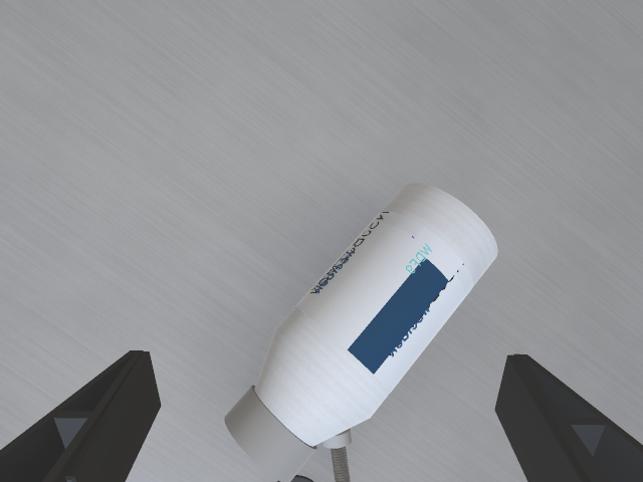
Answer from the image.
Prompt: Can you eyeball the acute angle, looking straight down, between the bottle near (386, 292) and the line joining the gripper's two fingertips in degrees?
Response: 48

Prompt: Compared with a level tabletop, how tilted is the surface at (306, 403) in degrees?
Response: 24

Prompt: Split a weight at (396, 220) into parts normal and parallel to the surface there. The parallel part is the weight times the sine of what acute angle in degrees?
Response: 53

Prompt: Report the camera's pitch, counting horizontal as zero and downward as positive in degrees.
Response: 77

